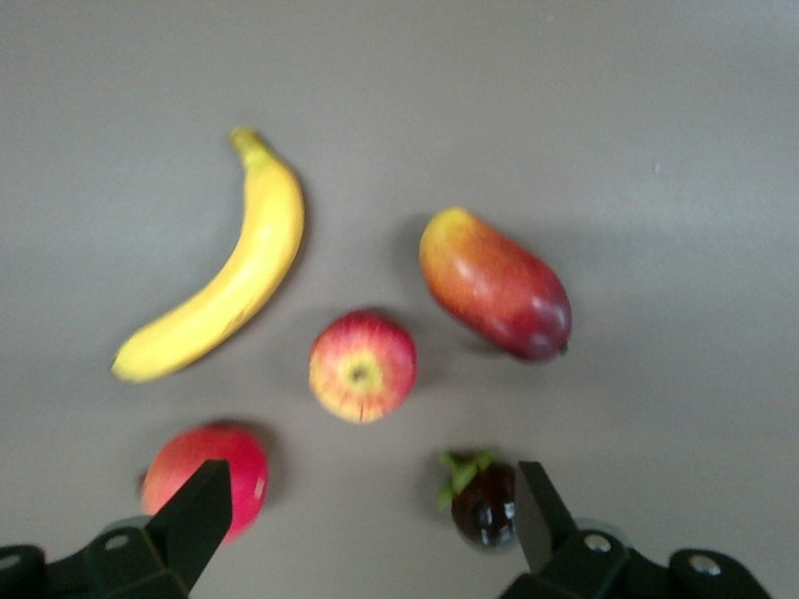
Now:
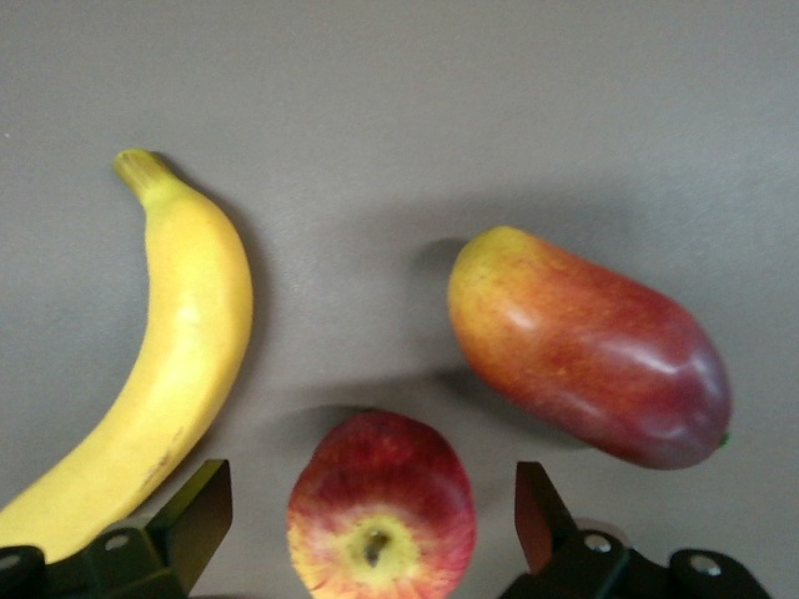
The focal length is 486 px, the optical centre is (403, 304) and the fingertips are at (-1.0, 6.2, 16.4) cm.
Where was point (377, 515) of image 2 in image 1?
[362, 355]
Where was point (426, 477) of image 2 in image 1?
[391, 339]
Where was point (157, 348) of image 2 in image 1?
[245, 249]
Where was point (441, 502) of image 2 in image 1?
[397, 354]
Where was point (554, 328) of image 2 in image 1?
[474, 268]
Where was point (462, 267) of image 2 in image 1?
[430, 229]
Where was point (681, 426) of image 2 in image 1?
[540, 336]
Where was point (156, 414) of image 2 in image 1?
[238, 287]
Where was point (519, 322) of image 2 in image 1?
[456, 262]
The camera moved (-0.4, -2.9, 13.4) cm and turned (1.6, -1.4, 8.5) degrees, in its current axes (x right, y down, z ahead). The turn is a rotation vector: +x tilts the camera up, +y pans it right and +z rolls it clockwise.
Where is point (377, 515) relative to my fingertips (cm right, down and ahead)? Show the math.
In image 1: (362, 355)
Lens distortion: small
Without the rotation = (362, 355) rotated by (-1.6, 1.4, -8.5) degrees = (383, 373)
Disparity in y = 373 - 515 = -142 px
Pixels from centre = 373 - 304 = 69 px
Depth = (focal length * move down - pixels from centre * move ahead) / disparity = (486 * (-2.9) - 69 * 13.4) / (-142) = (-1409.4 - 924.6) / (-142) = -2334 / (-142) = 16.4 cm
Right of the camera = (x - centre x) * depth / focal length = (377 - 403) * 16.4 / 486 = -0.9 cm
Down from the camera = (y - centre y) * depth / focal length = (515 - 304) * 16.4 / 486 = 7.1 cm
From the fingertips = (right, down, depth) - fingertips = (-0.9, 7.1, 16.4) - (-1.0, 6.2, 16.4) = (0.1, 0.9, 0.0) cm
Between the fingers? yes
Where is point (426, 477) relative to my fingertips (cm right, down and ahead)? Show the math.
In image 1: (391, 339)
Lens distortion: small
Without the rotation = (391, 339) rotated by (-1.6, 1.4, -8.5) degrees = (409, 353)
Disparity in y = 353 - 477 = -124 px
Pixels from centre = 353 - 304 = 49 px
Depth = (focal length * move down - pixels from centre * move ahead) / disparity = (486 * (-2.9) - 49 * 13.4) / (-124) = (-1409.4 - 656.6) / (-124) = -2066 / (-124) = 16.7 cm
Right of the camera = (x - centre x) * depth / focal length = (426 - 403) * 16.7 / 486 = 0.8 cm
Down from the camera = (y - centre y) * depth / focal length = (477 - 304) * 16.7 / 486 = 5.9 cm
From the fingertips = (right, down, depth) - fingertips = (0.8, 5.9, 16.7) - (-1.0, 6.2, 16.4) = (1.8, -0.3, 0.3) cm
Between the fingers? yes
